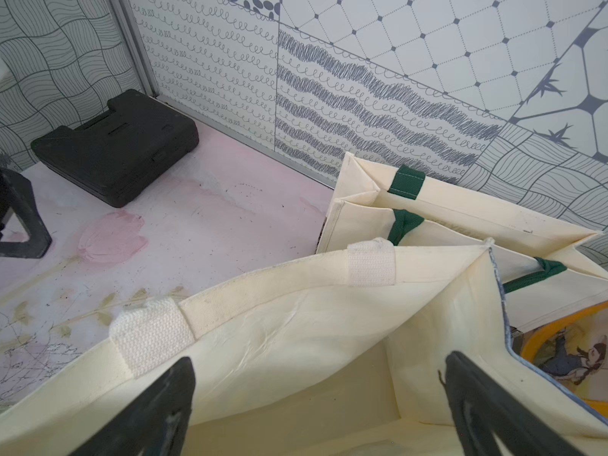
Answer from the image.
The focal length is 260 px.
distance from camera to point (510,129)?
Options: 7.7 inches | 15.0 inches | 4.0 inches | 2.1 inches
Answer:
15.0 inches
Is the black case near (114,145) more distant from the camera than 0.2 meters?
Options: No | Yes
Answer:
Yes
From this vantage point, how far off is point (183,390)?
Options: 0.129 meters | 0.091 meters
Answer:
0.091 meters
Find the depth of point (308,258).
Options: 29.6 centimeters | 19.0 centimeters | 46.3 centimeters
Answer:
19.0 centimeters
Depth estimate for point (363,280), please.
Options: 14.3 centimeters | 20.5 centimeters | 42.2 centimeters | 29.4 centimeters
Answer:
20.5 centimeters
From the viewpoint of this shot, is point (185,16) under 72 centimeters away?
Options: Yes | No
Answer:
Yes
